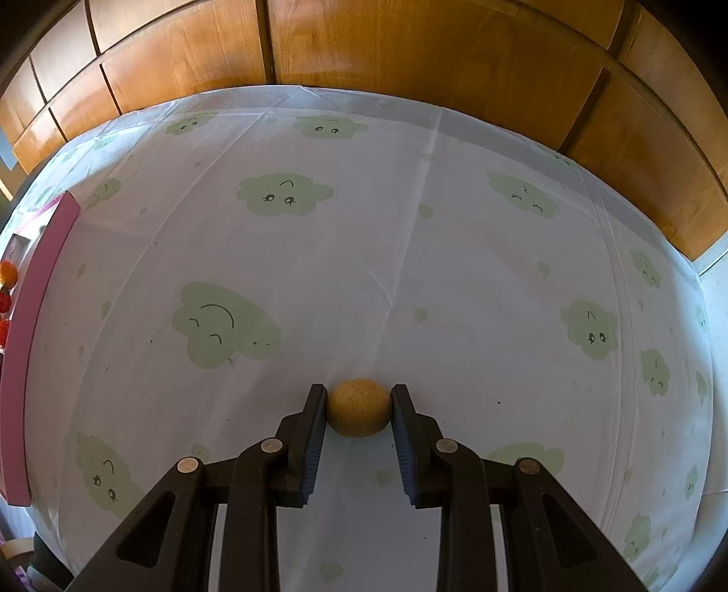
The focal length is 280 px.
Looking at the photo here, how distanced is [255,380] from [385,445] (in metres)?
0.07

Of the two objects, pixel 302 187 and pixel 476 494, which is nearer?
pixel 476 494

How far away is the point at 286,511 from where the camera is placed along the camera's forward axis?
101 mm

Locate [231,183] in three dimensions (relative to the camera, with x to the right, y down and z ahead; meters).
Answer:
(-0.092, -0.098, 0.171)

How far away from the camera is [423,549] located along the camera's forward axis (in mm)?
95

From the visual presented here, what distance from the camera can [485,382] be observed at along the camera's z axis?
0.13 m

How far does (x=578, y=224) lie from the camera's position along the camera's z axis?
0.593 ft

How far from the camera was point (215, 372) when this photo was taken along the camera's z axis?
12.3cm

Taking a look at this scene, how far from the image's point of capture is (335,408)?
0.11 metres

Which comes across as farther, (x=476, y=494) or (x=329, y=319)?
(x=329, y=319)

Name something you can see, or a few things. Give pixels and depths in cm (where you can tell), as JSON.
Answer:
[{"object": "small tan round fruit", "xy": [360, 408], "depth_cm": 10.5}, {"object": "white tablecloth", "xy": [410, 251], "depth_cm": 15.5}, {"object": "pink tray", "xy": [32, 319]}]

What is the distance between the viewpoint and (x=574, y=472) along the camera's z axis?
10.9 centimetres

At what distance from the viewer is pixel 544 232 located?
171 mm

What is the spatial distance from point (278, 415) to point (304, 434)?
4.0 centimetres

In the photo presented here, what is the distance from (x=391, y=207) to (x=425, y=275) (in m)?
0.05

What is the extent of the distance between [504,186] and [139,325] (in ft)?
0.91

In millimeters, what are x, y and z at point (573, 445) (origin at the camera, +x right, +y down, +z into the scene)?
(125, 74, 115)

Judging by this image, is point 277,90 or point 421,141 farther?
point 277,90
